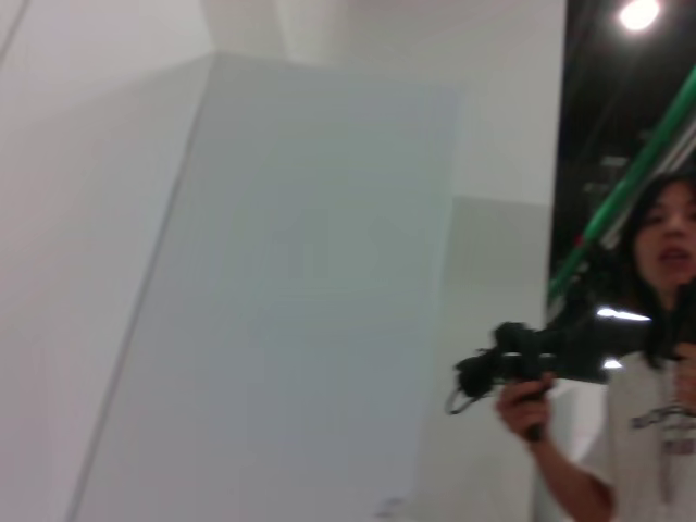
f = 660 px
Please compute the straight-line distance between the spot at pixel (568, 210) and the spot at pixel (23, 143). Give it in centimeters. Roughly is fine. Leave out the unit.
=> 516
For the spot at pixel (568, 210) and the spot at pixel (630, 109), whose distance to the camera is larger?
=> spot at pixel (568, 210)
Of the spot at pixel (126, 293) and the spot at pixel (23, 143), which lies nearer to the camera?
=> spot at pixel (23, 143)
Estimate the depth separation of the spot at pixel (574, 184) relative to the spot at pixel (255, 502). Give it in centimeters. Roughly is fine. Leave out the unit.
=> 430
